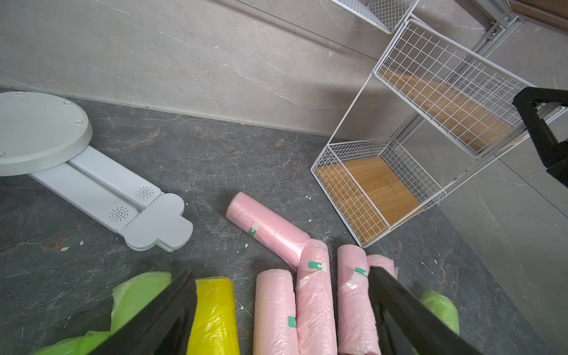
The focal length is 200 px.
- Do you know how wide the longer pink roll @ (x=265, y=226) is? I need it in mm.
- I'd say 46 mm.
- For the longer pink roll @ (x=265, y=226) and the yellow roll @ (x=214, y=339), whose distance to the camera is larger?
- The more distant is the longer pink roll.
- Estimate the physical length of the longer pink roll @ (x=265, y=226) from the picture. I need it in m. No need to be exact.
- I'd say 0.13 m.
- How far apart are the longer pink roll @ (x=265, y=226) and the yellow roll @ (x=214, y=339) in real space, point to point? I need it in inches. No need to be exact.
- 5 in
